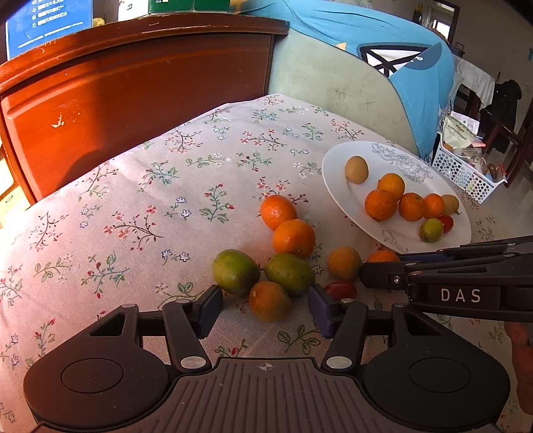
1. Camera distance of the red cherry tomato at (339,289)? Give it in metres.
About 0.163 metres.
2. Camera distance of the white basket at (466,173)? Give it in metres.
About 0.893 metres.
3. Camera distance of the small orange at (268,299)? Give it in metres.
About 0.148 metres.
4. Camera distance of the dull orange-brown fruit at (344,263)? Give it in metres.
About 0.178 metres.
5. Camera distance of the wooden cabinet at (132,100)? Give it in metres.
About 0.248 metres.
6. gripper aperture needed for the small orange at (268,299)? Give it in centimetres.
Looks like 2.9 centimetres.
